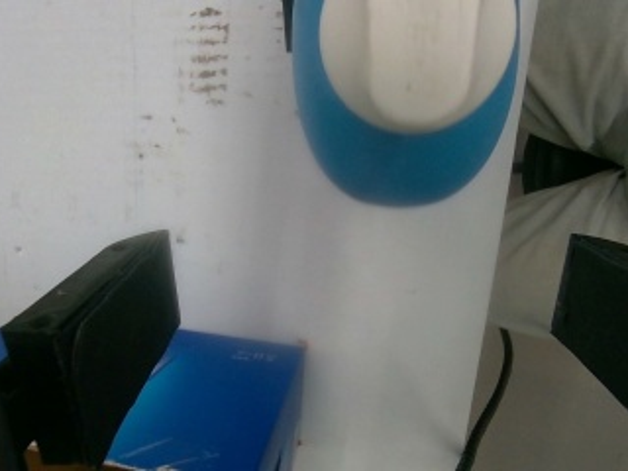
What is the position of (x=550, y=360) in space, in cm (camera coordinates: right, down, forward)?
(54.2, 28.5, 95.9)

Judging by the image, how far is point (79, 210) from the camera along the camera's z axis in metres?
0.369

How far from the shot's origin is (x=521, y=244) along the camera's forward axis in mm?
458

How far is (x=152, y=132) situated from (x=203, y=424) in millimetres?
227

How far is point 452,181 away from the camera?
102 millimetres

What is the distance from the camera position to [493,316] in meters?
0.482

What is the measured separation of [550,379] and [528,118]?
737 millimetres

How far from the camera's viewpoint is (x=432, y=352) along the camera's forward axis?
13.68 inches

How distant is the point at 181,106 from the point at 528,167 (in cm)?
42.7

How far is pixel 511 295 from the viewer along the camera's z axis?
0.459 meters

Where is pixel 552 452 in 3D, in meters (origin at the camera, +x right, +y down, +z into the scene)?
(0.567, 0.516, 0.994)

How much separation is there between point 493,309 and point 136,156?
15.66 inches

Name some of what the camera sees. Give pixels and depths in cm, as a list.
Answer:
- box (210, 403): 27.7 cm
- bottle (397, 163): 9.3 cm

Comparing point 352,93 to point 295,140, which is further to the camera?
point 295,140

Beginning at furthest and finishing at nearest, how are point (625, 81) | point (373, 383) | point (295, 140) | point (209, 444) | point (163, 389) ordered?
point (625, 81), point (373, 383), point (295, 140), point (163, 389), point (209, 444)

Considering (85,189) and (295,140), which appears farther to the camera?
(85,189)

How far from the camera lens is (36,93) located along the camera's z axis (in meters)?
0.356

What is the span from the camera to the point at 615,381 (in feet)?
0.255
